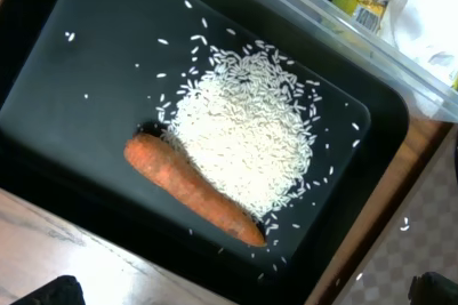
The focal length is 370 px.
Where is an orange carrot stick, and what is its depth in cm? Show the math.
Pixel: (157, 161)
Endpoints: (128, 140), (262, 236)
Size in the image = √((262 − 128)² + (236 − 140)²) = 165 px
Physical size ≈ 12.3 cm
Distance from the camera = focal length × physical size / size in the image = 370 × 12.3 / 165 = 27.6 cm
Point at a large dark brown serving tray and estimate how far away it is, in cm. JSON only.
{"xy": [50, 105], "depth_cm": 26.8}
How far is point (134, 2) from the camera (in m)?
0.265
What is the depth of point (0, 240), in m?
0.279
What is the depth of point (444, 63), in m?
0.267
